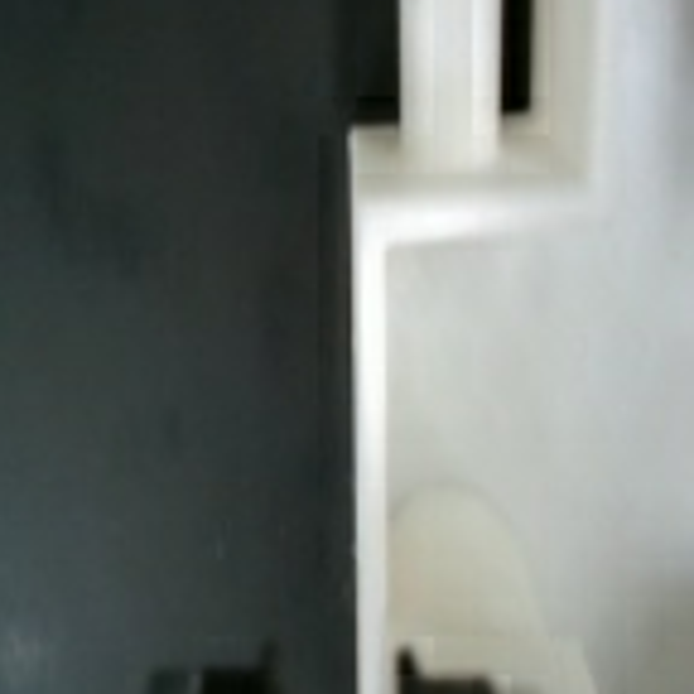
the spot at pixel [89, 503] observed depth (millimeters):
146
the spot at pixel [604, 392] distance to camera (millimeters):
143
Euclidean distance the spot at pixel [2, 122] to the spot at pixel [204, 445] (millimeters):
49
